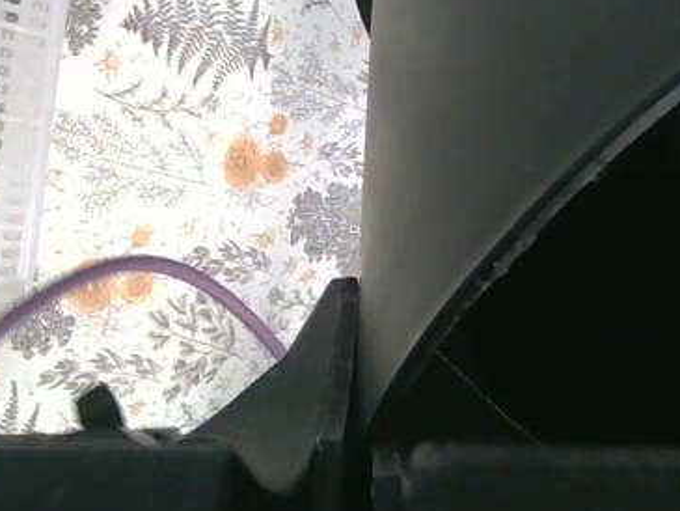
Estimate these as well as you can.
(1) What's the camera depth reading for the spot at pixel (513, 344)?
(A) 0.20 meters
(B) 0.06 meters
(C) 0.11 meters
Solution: (A) 0.20 meters
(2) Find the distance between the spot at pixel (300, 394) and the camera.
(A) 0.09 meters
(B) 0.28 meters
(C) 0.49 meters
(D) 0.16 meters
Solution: (A) 0.09 meters
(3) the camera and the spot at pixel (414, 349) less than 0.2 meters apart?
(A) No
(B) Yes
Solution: (B) Yes
